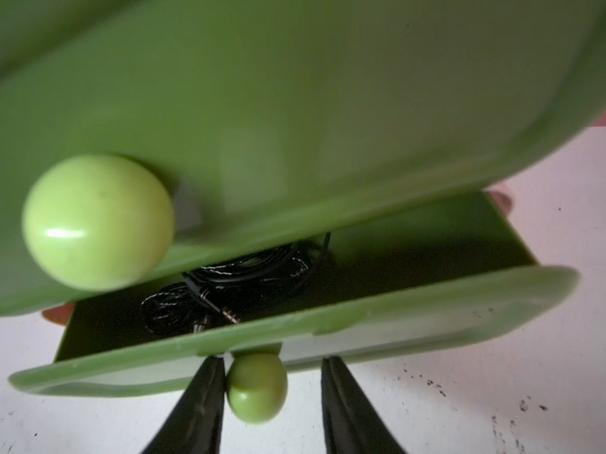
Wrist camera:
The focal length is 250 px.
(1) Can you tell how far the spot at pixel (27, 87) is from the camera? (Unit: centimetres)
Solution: 3.8
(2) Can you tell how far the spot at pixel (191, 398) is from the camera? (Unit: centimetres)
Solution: 6.8
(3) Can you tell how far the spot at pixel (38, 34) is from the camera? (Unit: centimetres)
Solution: 3.4
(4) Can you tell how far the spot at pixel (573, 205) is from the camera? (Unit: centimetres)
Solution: 22.1
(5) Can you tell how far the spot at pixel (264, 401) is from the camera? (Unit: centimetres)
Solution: 8.6
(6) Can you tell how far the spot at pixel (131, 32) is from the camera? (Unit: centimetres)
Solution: 3.6
